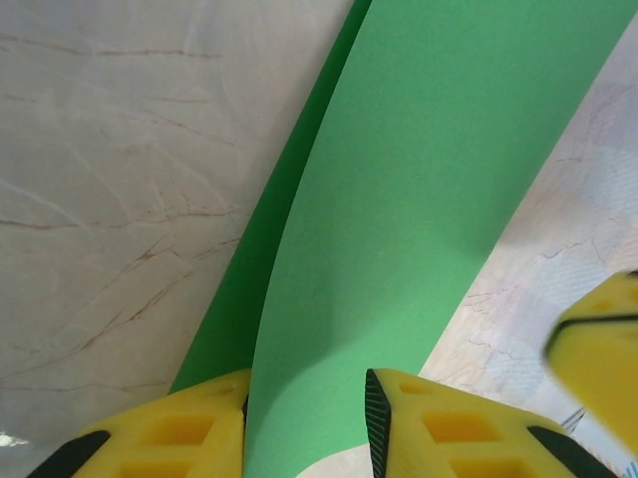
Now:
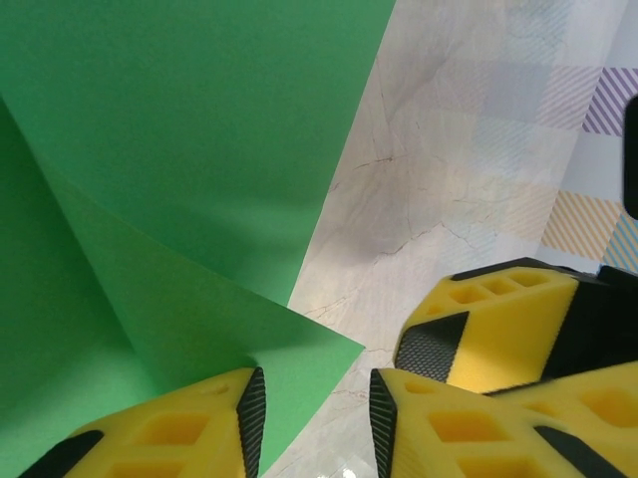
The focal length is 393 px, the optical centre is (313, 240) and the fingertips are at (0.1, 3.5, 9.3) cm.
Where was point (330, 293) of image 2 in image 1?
[496, 281]
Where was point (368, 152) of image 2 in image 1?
[567, 147]
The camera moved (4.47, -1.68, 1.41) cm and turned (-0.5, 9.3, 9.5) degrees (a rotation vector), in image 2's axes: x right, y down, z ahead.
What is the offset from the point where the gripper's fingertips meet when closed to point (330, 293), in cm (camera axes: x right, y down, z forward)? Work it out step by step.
Match in image 1: (496, 281)
Lens distortion: small
Without the rotation = (496, 281) rotated by (0.5, -9.3, -9.5) degrees = (427, 251)
Parallax in x = 427 - 330 = 97 px
Pixels from centre = 427 - 313 = 114 px
Depth = (focal length * move right - pixels from centre * move ahead) / parallax = (393 * 4.47 - 114 * 1.41) / 97 = (1756.71 - 160.74) / 97 = 1595.97 / 97 = 16.5 cm
Right of the camera = (x - centre x) * depth / focal length = (330 - 313) * 16.5 / 393 = 0.7 cm
Down from the camera = (y - centre y) * depth / focal length = (293 - 240) * 16.5 / 393 = 2.2 cm
From the fingertips = (right, down, depth) - fingertips = (0.7, 2.2, 16.5) - (0.1, 3.5, 9.3) = (0.6, -1.3, 7.2) cm
Between the fingers? no
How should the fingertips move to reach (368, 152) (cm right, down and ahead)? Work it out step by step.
Match in image 1: (567, 147)
Lens distortion: small
Without the rotation = (567, 147) rotated by (0.5, -9.3, -9.5) degrees = (468, 119)
Parallax in x = 468 - 368 = 100 px
Pixels from centre = 468 - 313 = 155 px
Depth = (focal length * move right - pixels from centre * move ahead) / parallax = (393 * 4.47 - 155 * 1.41) / 100 = (1756.71 - 218.55) / 100 = 1538.16 / 100 = 15.4 cm
Right of the camera = (x - centre x) * depth / focal length = (368 - 313) * 15.4 / 393 = 2.2 cm
Down from the camera = (y - centre y) * depth / focal length = (152 - 240) * 15.4 / 393 = -3.4 cm
From the fingertips = (right, down, depth) - fingertips = (2.2, -3.4, 15.4) - (0.1, 3.5, 9.3) = (2.1, -6.9, 6.1) cm
Between the fingers? no
